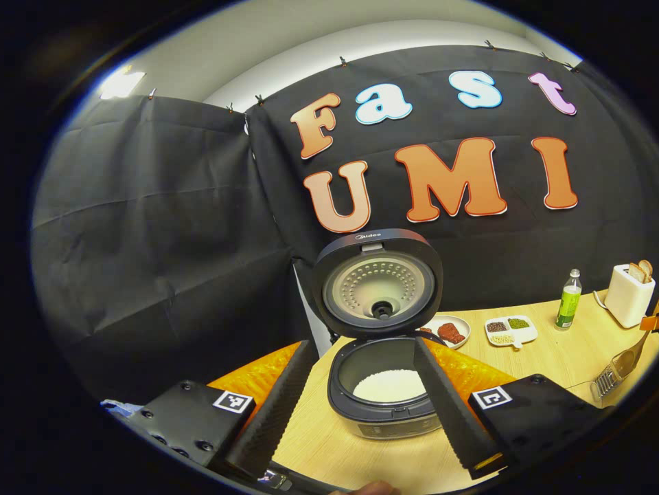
### Where in the image can you see the rice cooker?
(388,385)

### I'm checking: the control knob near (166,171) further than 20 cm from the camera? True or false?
not in this picture

### camera to the surface at (441,328) distance pls
59.2 cm

### How far off is the surface at (491,201) from whoever took this picture?
54.2 cm

